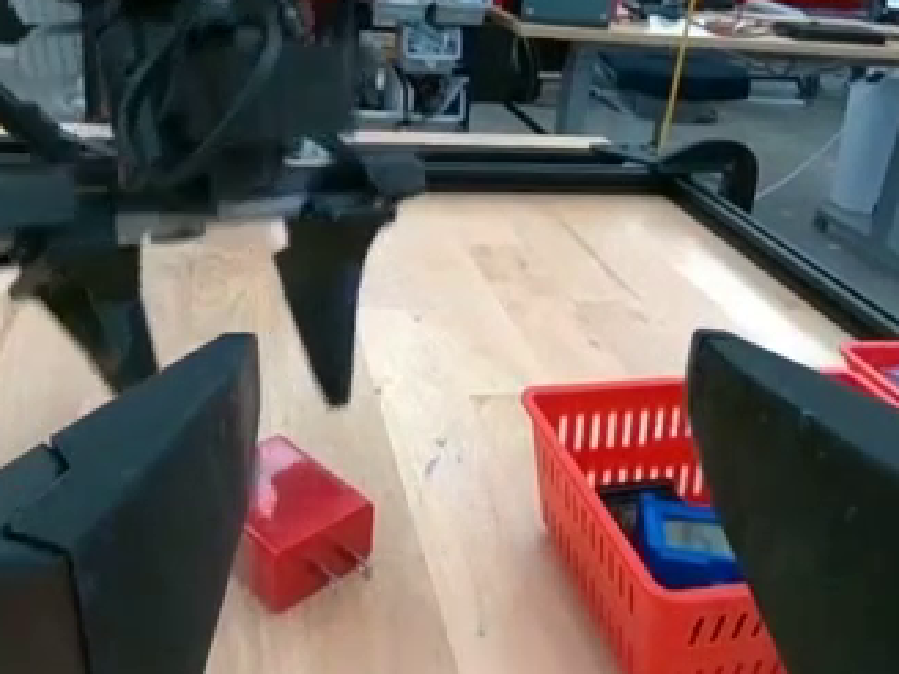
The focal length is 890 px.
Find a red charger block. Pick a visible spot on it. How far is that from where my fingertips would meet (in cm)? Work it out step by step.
Where the fingertips would meet: pixel (471, 365), depth: about 10.9 cm
Red charger block: pixel (311, 513), depth: about 31.6 cm
Forward = object depth - fingertip depth = 31.6 - 10.9 = 20.7 cm
Right of the fingertips: about -3.7 cm
Down from the fingertips: about 8.9 cm
Total distance = sqrt(forward^2 + right^2 + down^2) = sqrt(20.7^2 + (-3.7)^2 + 8.9^2) = 22.8 cm
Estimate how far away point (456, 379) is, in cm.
46.4
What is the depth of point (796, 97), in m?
4.676
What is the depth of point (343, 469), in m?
0.386
